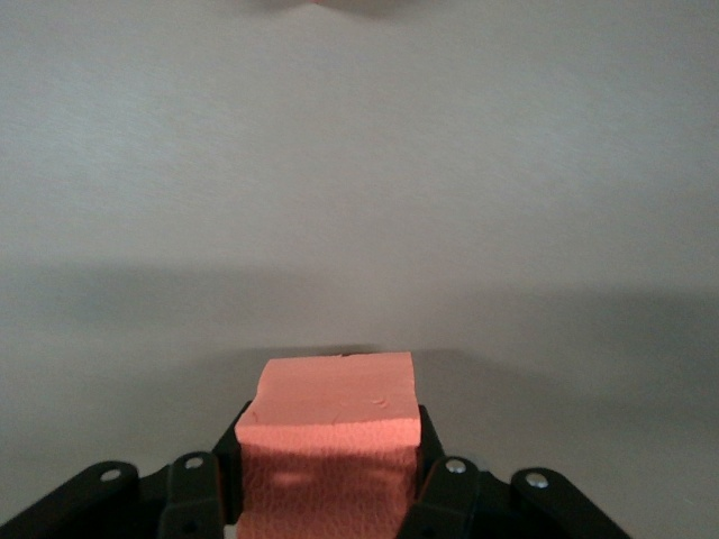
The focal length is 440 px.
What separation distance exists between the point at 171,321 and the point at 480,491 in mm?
172

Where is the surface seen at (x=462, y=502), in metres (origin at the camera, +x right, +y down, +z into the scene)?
(0.022, 0.051, 0.096)

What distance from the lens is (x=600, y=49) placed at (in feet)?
0.649

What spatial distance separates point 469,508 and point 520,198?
0.152 metres

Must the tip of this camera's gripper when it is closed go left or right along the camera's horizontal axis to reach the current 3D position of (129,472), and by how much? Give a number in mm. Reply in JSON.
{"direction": "left", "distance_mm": 48}

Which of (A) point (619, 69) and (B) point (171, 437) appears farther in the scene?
(B) point (171, 437)

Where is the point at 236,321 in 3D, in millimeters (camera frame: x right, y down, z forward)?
(-64, 24, 219)

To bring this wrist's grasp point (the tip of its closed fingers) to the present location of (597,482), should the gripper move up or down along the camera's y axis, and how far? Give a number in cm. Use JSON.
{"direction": "down", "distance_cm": 4.5}

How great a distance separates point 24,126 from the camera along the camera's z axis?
0.211 metres

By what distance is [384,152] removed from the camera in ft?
0.678

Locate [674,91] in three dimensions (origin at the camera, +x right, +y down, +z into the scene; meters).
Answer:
(0.143, -0.084, 0.199)

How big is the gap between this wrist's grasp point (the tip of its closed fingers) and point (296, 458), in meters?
0.038

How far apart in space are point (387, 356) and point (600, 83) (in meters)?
0.159

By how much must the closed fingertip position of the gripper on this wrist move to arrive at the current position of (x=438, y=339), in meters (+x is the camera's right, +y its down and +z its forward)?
(0.048, -0.030, 0.052)

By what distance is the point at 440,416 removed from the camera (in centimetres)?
22.1

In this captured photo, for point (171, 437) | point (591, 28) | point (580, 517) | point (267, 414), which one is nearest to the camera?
point (580, 517)

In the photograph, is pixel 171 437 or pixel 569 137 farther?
pixel 171 437

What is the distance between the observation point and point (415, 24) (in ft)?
0.654

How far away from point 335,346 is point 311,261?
0.044 metres

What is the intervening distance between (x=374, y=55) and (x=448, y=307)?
124mm

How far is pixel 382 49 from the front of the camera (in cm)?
20.1

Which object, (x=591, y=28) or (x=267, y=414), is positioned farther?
(x=591, y=28)

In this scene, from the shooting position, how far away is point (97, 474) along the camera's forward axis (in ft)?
0.343

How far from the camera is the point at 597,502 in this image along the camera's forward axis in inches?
8.84

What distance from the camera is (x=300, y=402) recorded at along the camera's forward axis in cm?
14.1

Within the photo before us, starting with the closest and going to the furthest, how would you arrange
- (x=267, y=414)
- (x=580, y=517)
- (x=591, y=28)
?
(x=580, y=517) < (x=267, y=414) < (x=591, y=28)

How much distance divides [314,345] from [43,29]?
0.650 feet
